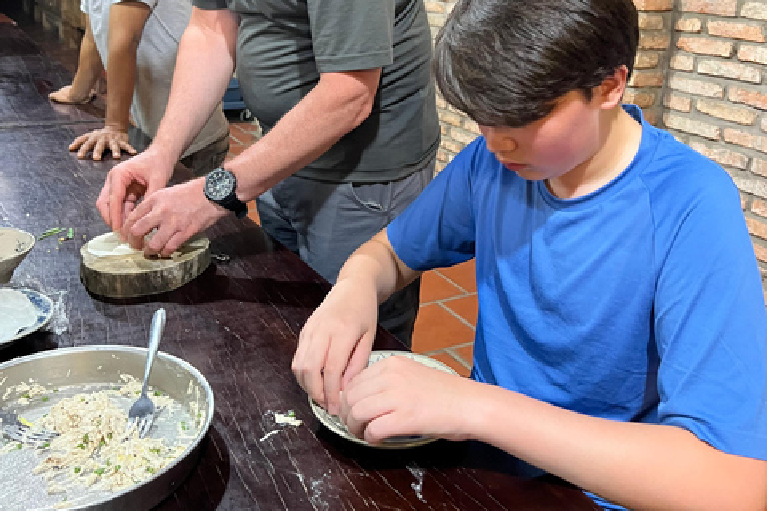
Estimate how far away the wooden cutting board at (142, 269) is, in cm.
129.2
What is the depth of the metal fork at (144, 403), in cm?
94.3
